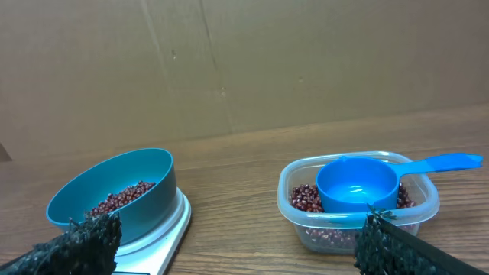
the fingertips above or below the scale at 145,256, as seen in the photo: Above
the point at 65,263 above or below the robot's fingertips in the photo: Below
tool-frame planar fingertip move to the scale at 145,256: Left: 12.4 centimetres, then down: 19.7 centimetres
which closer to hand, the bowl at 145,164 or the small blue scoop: The small blue scoop
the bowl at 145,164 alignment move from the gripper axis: Left: 16.6 centimetres, then down: 14.6 centimetres
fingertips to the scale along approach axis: 14.8 centimetres
